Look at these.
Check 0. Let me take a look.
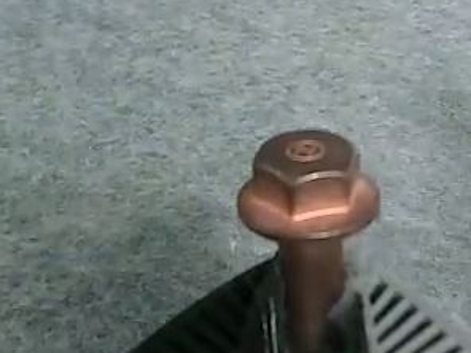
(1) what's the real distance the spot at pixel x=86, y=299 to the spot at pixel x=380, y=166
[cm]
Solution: 13.0
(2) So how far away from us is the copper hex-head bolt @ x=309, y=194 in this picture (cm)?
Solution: 11.4
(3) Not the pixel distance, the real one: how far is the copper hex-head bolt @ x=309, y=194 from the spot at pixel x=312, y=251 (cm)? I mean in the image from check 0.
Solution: 1.1
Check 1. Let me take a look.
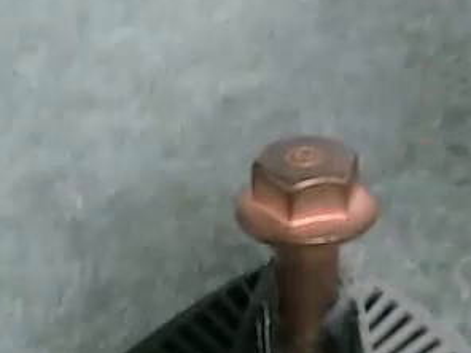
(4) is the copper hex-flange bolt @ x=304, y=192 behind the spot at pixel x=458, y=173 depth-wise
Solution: No
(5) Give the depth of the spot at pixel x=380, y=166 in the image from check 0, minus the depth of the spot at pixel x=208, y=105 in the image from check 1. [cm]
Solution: 5.9
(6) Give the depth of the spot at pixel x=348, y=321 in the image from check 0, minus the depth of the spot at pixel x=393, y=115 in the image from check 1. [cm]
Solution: -8.8
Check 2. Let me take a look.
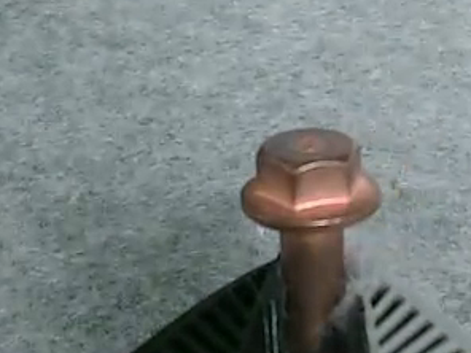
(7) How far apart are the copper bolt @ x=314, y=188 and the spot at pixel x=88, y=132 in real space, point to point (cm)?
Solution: 26.3
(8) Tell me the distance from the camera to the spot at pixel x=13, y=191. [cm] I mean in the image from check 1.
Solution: 25.7
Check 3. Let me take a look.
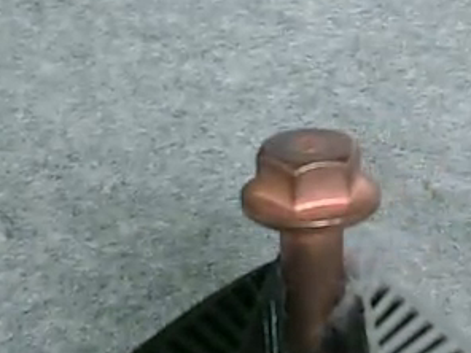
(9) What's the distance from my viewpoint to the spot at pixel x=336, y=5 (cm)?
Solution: 38.7
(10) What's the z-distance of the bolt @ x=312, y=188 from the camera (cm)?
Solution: 10.3
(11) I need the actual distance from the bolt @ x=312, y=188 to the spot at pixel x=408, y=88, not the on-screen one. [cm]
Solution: 24.6
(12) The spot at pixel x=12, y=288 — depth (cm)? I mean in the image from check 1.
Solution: 23.4
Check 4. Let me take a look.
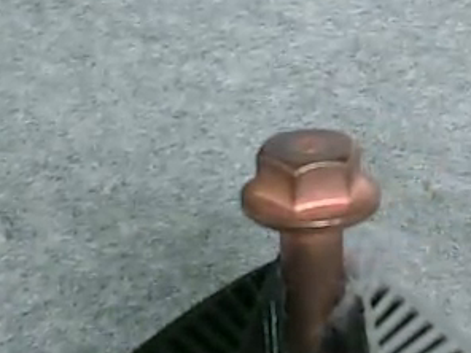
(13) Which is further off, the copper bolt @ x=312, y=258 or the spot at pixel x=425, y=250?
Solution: spot at pixel x=425, y=250
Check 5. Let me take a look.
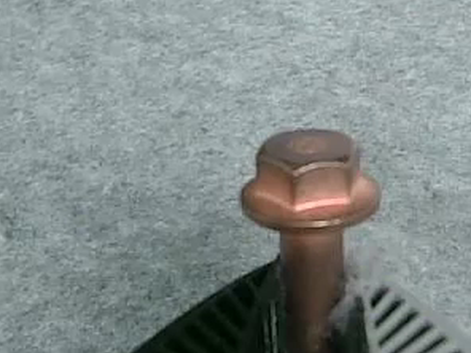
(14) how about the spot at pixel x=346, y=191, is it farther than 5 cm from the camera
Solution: Yes
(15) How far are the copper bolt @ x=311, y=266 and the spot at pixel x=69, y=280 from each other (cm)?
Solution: 20.2
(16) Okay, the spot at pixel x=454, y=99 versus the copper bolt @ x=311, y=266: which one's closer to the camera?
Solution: copper bolt @ x=311, y=266
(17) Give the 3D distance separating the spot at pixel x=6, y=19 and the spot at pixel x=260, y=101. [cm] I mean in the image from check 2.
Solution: 17.0
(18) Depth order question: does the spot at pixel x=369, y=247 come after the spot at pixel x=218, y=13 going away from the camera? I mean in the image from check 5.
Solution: No
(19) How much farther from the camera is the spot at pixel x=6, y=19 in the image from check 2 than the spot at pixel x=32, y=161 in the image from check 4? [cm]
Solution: 8.1
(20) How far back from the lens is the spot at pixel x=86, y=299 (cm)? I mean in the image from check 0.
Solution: 26.1
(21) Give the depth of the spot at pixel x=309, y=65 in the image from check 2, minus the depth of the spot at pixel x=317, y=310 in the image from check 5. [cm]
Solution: 24.1
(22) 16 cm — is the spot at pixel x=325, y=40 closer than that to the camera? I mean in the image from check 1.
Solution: No
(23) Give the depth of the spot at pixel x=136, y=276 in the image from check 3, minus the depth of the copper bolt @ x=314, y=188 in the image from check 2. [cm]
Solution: 18.8
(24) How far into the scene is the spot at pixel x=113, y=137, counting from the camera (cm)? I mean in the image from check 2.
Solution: 34.6
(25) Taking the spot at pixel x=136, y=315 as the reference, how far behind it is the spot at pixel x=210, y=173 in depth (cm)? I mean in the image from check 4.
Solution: 4.2
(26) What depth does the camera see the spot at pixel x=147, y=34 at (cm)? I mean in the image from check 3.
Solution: 39.7
